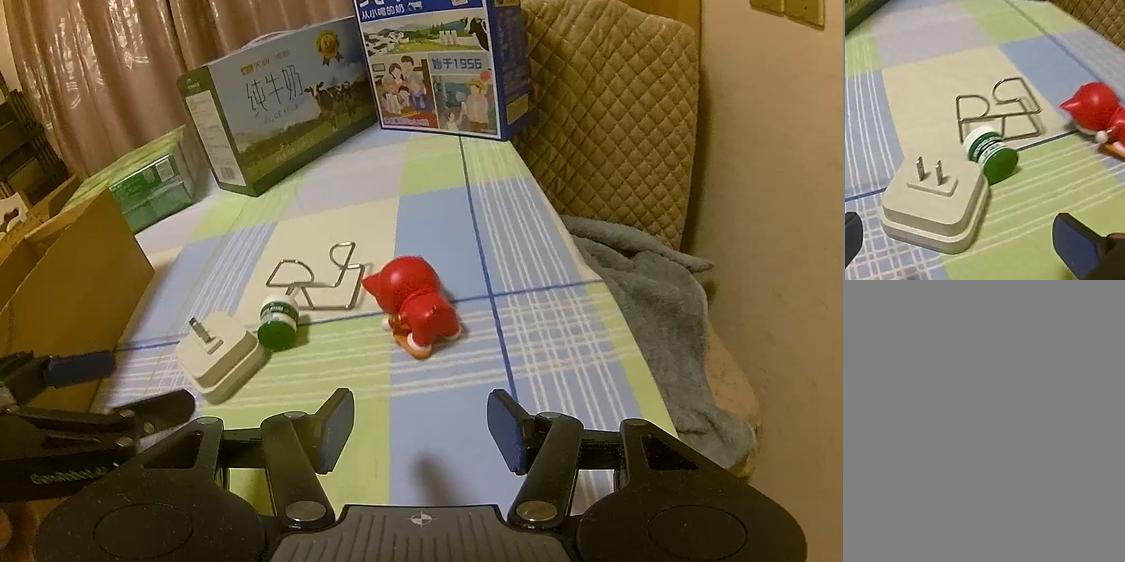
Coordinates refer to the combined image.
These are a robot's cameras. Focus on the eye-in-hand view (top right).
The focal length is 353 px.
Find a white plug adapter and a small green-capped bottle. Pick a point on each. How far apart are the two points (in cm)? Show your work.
White plug adapter: pixel (934, 207), depth ~ 21.3 cm
Small green-capped bottle: pixel (992, 153), depth ~ 25.0 cm
Offset across the image ~ 5.0 cm
Depth offset = 25.0 - 21.3 = 3.7 cm
Straight-line distance = sqrt(offset across the image**2 + depth offset**2) = sqrt(5.0**2 + 3.7**2) = 6.2 cm
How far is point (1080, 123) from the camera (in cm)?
28.4
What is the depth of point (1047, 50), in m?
0.418
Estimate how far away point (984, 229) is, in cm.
23.0
